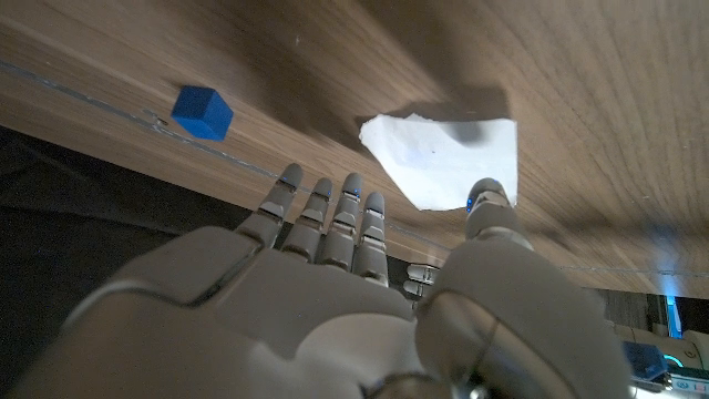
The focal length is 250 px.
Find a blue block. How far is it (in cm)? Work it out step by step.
Position in the image: (203, 114)
Endpoints: (193, 136), (212, 88)
Size in pixels = √((212 − 193)² + (136 − 88)²) = 52 px
Actual size ≈ 3.6 cm
Distance from the camera = focal length × actual size ÷ size in pixels = 250 × 3.6 ÷ 52 = 17.3 cm
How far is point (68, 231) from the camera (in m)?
0.395
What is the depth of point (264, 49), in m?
0.134
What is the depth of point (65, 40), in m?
0.161
